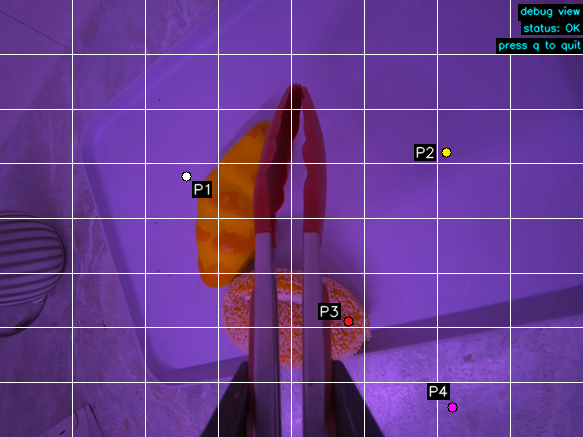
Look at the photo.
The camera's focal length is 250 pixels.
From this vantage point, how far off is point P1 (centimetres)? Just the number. 23.1
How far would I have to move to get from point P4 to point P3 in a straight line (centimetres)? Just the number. 10.0
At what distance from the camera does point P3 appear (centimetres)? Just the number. 15.2
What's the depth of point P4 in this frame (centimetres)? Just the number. 16.4
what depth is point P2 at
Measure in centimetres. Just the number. 16.1
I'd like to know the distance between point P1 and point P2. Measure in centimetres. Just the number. 21.0
